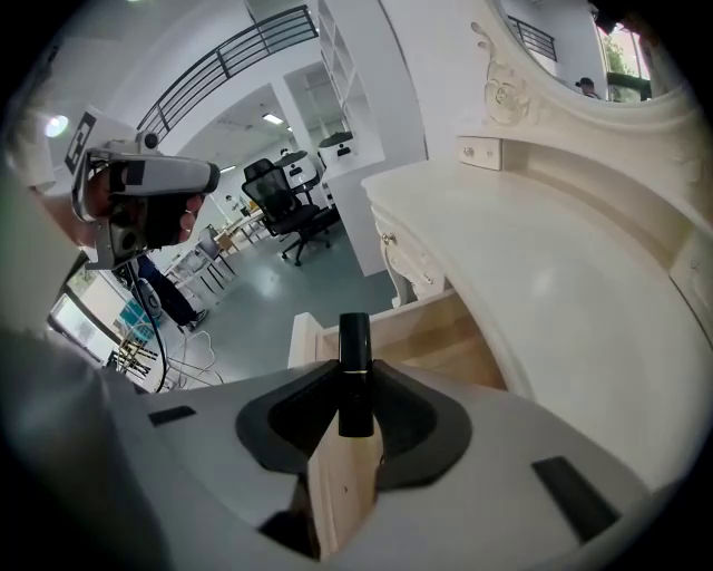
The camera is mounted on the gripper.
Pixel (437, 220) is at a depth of 22 cm.
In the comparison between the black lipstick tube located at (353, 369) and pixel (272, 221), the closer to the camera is the black lipstick tube located at (353, 369).
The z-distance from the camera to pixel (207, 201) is 435 cm.
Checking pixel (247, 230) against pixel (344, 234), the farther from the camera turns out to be pixel (247, 230).
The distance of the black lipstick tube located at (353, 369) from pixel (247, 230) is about 420 cm.
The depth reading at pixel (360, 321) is 12 cm.
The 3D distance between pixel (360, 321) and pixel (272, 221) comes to 208 cm.
